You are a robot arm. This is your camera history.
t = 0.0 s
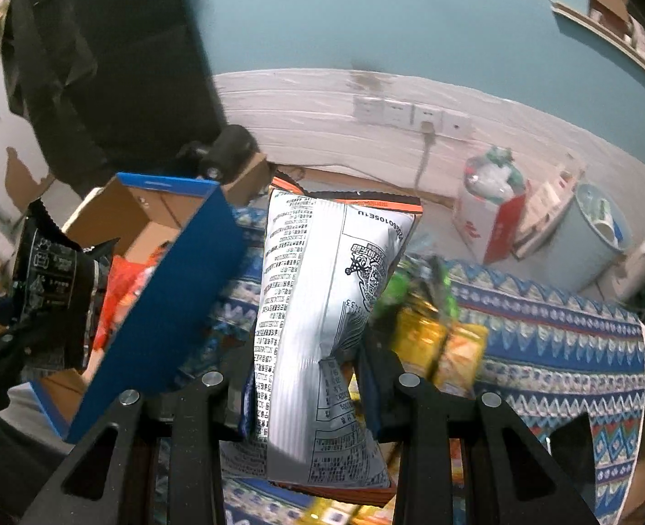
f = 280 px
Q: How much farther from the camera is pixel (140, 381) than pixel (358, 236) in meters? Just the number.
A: 0.113
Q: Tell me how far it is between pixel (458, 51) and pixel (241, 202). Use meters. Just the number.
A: 0.831
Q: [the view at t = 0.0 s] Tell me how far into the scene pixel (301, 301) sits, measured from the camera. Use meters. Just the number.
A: 0.089
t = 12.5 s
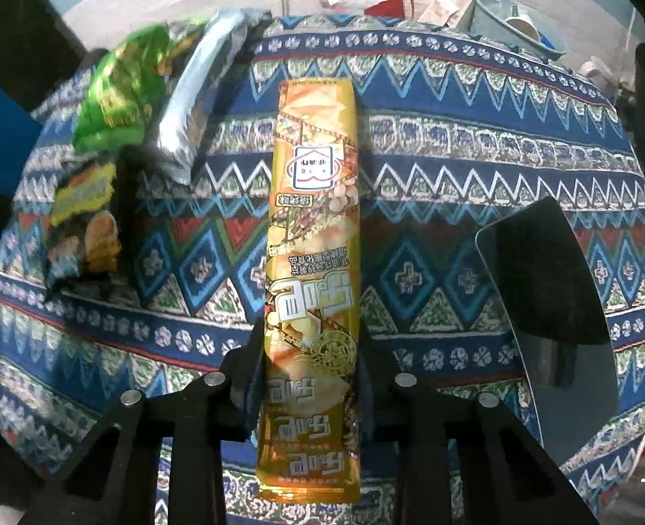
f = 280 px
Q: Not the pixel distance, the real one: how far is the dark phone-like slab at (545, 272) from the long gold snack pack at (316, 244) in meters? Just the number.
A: 0.130
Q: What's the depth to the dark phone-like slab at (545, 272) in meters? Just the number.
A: 0.122
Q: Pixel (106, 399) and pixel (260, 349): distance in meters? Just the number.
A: 0.129
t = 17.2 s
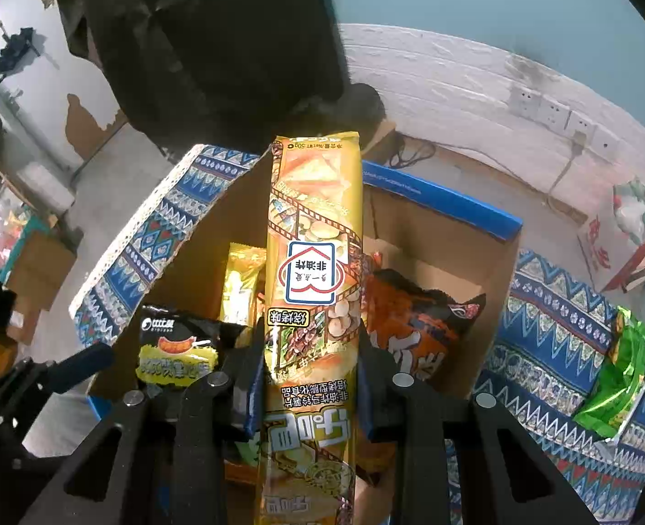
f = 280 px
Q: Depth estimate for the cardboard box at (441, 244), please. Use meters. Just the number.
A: 0.236
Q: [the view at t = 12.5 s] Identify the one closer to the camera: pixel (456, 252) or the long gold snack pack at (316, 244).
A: long gold snack pack at (316, 244)
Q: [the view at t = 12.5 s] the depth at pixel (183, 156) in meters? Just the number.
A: 0.145
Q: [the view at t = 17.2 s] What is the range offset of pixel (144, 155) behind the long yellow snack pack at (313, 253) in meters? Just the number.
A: 1.199
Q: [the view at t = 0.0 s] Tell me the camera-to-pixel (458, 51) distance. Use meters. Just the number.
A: 0.489
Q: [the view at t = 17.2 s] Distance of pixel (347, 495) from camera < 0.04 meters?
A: no
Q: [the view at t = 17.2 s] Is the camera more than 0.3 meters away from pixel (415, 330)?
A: no
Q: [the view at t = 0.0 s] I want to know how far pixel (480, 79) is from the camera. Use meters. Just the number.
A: 0.521
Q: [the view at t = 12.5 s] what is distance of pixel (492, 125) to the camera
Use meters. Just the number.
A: 0.150
